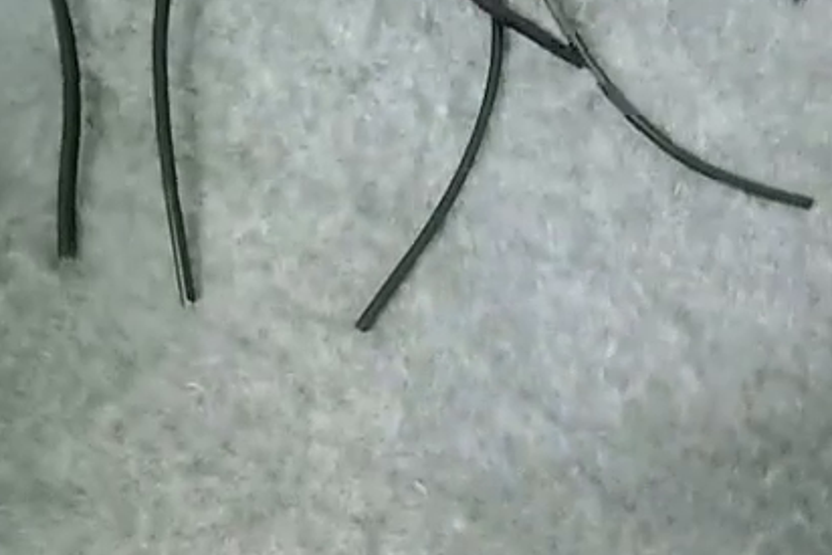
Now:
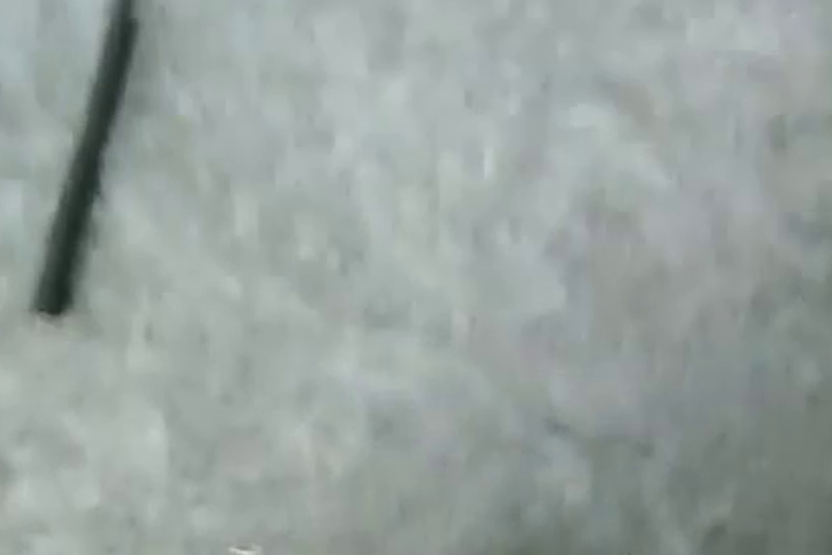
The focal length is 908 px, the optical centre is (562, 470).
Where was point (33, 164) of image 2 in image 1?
[380, 242]
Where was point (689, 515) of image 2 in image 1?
[645, 547]
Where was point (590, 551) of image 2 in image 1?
[591, 547]
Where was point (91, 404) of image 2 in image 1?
[370, 382]
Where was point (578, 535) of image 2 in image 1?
[588, 537]
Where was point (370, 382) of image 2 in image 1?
[514, 423]
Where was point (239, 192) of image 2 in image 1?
[482, 299]
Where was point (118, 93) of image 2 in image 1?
[437, 221]
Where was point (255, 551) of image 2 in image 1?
[427, 487]
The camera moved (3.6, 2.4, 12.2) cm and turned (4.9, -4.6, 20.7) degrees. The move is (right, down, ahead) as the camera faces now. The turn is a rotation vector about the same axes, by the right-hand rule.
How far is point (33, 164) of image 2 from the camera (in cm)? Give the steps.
Same point in image 1: (380, 242)
Lens distortion: small
Corrected for the turn = (380, 242) rotated by (-4.9, 4.6, -20.7) degrees = (403, 388)
Parallax in x = 403 − 33 = 370 px
Pixels from centre = 403 − 562 = -159 px
Depth = (focal length × move right − pixels from centre × move ahead) ÷ parallax = (908 × 3.6 − (-159) × 12.2) ÷ 370 = (3268.8 − (-1939.8)) ÷ 370 = 5208.6 ÷ 370 = 14.1 cm
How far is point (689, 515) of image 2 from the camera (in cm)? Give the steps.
Same point in image 1: (645, 547)
Lens distortion: small
Corrected for the turn = (645, 547) rotated by (-4.9, 4.6, -20.7) degrees = (755, 577)
Parallax in x = 755 − 689 = 66 px
Pixels from centre = 755 − 562 = 193 px
Depth = (focal length × move right − pixels from centre × move ahead) ÷ parallax = (908 × 3.6 − 193 × 12.2) ÷ 66 = (3268.8 − 2354.6) ÷ 66 = 914.2 ÷ 66 = 13.9 cm
